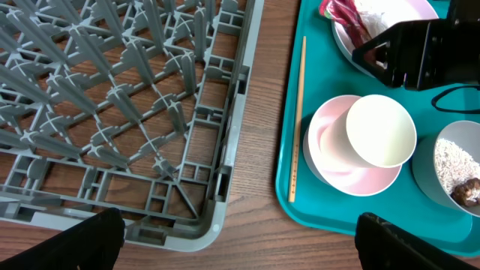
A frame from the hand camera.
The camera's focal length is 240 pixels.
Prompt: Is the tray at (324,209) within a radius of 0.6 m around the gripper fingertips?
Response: Yes.

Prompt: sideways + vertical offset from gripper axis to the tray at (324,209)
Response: Right: 0.106 m, down: 0.146 m.

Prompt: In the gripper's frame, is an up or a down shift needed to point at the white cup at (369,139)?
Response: Down.

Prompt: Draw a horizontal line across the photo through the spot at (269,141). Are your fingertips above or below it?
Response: Below.

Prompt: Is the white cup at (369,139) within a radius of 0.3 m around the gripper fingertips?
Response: Yes.

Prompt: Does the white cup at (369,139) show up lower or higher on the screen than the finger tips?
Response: Higher.

